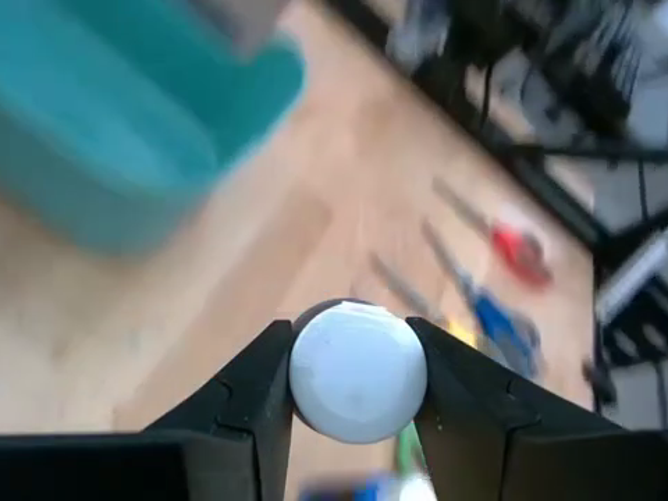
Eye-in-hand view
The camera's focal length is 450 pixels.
| 3D distance between point x=135, y=292 and point x=423, y=375 (centimeters) | 26 |
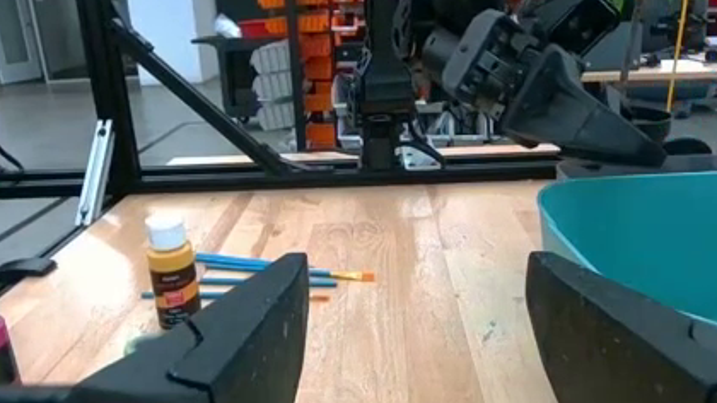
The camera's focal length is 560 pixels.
| 3D distance between point x=569, y=393 and point x=326, y=29 (centimeters) | 261 |
